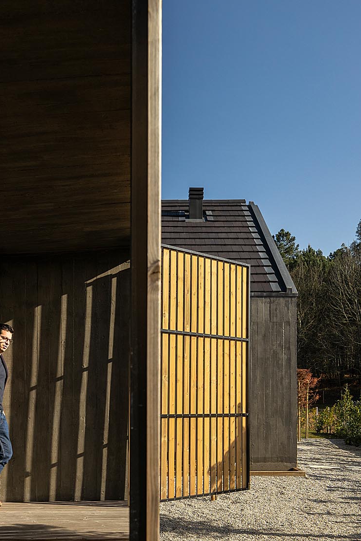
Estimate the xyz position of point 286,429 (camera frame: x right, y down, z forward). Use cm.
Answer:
(175, 261, 1012)

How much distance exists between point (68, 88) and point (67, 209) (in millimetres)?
1818

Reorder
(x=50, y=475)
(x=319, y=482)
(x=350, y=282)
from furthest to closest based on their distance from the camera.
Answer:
(x=350, y=282), (x=319, y=482), (x=50, y=475)

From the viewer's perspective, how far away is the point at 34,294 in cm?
582

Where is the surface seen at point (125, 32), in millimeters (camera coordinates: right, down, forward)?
(-195, -852, 2168)

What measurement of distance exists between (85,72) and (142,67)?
0.72m

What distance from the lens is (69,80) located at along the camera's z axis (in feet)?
8.12

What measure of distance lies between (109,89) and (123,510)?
12.3 ft

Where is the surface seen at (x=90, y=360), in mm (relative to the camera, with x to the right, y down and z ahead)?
(-832, 835, 5822)

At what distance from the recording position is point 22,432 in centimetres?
579

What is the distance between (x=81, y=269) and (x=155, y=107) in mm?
4158

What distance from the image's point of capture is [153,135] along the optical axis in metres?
1.78

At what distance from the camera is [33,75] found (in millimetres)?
2450

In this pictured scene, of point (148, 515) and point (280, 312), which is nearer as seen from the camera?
point (148, 515)

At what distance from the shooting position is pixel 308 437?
16.4 meters

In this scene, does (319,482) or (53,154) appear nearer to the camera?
(53,154)

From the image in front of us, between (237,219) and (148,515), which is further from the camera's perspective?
(237,219)

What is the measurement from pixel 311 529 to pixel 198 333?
8.43 feet

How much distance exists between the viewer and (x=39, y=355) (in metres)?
5.82

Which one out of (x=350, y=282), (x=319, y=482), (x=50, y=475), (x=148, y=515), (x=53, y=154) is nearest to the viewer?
(x=148, y=515)

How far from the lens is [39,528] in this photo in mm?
4635

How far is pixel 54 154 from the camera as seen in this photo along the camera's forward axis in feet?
10.7

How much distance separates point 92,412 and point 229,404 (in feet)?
8.22
